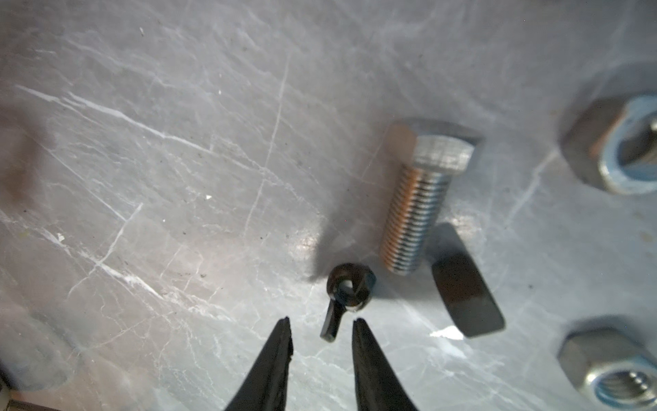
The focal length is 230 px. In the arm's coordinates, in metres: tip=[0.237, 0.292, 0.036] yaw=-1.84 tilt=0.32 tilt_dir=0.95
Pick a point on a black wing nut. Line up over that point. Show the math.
Black wing nut: pixel (350, 288)
Where the gripper would land: (324, 316)
Offset right in the image ≈ 0.010 m
Offset up in the image ≈ 0.009 m
Image right, in the arm's axes = (cos(yaw), sin(yaw)) = (cos(-1.84), sin(-1.84)) = (-0.266, -0.964)
Image up, in the arm's axes = (-sin(yaw), cos(yaw)) = (0.964, -0.266)
Move = offset right × image right + offset up × image up = 0.010 × (-0.266, -0.964) + 0.009 × (0.964, -0.266) = (0.006, -0.012) m
Goal = tip + move = (0.237, 0.292) + (0.006, -0.012) = (0.243, 0.280) m
Distance to move = √(0.006² + (-0.012)²) = 0.013 m
Lined up already (within 0.02 m)? 0.013 < 0.02, so yes
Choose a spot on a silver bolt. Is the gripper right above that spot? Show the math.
Silver bolt: pixel (419, 203)
Where the gripper would land: (324, 316)
Offset right in the image ≈ 0.032 m
Offset up in the image ≈ 0.054 m
Image right, in the arm's axes = (cos(yaw), sin(yaw)) = (cos(-1.84), sin(-1.84)) = (-0.266, -0.964)
Image up, in the arm's axes = (-sin(yaw), cos(yaw)) = (0.964, -0.266)
Move = offset right × image right + offset up × image up = 0.032 × (-0.266, -0.964) + 0.054 × (0.964, -0.266) = (0.044, -0.045) m
Goal = tip + move = (0.237, 0.292) + (0.044, -0.045) = (0.281, 0.247) m
Distance to move = √(0.044² + (-0.045)²) = 0.063 m
Lined up (within 0.02 m)? 0.063 ≥ 0.02, so no
